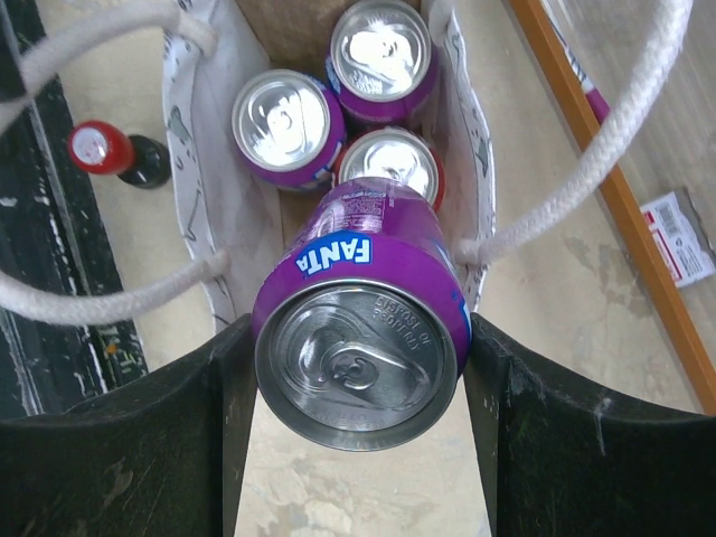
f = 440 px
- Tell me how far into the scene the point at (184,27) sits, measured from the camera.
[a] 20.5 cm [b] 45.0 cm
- [a] 20.5 cm
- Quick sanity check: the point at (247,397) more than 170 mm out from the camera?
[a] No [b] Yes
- [a] No
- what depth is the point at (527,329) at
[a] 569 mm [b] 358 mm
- [b] 358 mm
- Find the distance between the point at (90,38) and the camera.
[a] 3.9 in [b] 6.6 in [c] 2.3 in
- [b] 6.6 in
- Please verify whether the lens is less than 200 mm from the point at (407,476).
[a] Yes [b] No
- [b] No
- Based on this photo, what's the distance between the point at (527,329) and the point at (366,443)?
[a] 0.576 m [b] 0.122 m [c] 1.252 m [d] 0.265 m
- [d] 0.265 m
